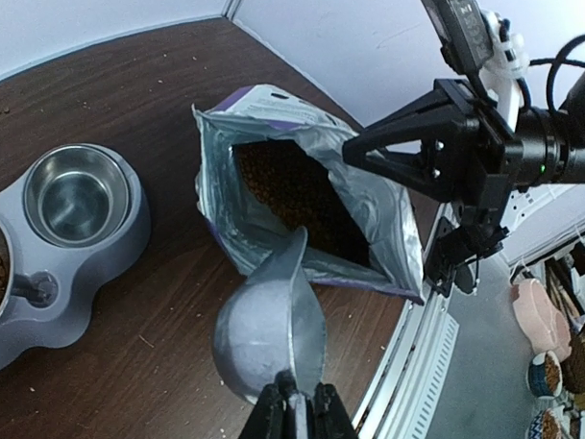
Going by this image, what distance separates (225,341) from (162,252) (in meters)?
0.27

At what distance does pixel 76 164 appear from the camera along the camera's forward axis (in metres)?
0.30

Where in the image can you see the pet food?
(297, 197)

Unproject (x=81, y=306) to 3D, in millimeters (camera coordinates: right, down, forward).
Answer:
(-196, 79, 247)

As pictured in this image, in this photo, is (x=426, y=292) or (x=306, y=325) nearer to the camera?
(x=306, y=325)

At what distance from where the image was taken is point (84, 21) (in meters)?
0.42

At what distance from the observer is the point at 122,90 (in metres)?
0.43

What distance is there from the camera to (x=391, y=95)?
683 mm

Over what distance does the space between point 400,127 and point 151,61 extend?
50.0cm

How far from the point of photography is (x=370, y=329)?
1.375ft

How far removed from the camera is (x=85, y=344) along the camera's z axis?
25.3cm

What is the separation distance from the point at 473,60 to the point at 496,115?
3.9 cm

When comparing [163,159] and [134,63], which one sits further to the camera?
[134,63]

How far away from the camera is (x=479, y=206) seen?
0.17m

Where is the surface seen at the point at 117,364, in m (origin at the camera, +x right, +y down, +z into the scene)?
(-0.170, 0.138, 0.259)

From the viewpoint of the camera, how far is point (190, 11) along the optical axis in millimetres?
629

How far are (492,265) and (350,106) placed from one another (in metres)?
0.52

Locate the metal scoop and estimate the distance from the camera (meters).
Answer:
(269, 328), 0.100 meters

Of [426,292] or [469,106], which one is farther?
[426,292]
